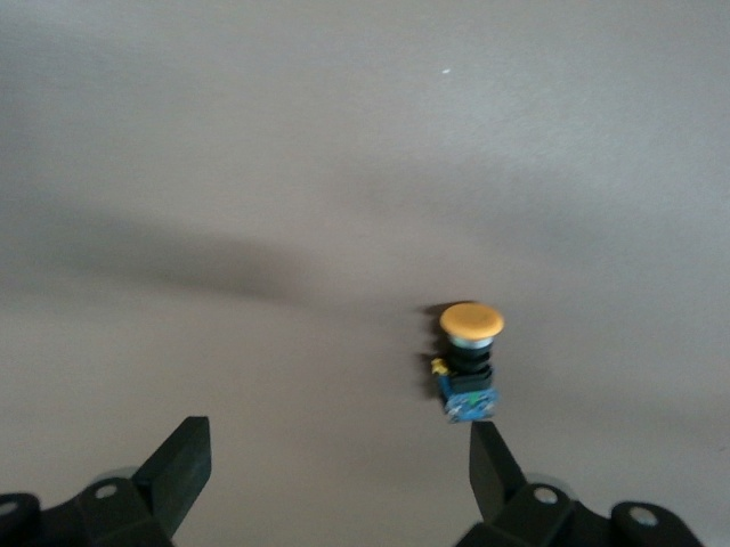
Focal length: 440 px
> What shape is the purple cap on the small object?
It's round, but yellow-orange, not purple
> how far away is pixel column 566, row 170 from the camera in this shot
11.0 inches
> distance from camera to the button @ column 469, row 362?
11.4 inches
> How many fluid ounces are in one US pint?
One US pint is 16 US fluid ounces.
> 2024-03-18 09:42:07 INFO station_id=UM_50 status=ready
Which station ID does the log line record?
The station ID is UM_50.
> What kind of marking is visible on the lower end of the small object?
Pale, mottled patches on blue
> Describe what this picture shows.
A push button with a round yellow-orange cap, a black body and a blue base lies on a plain grey surface, with two black gripper fingers at the bottom of the view.
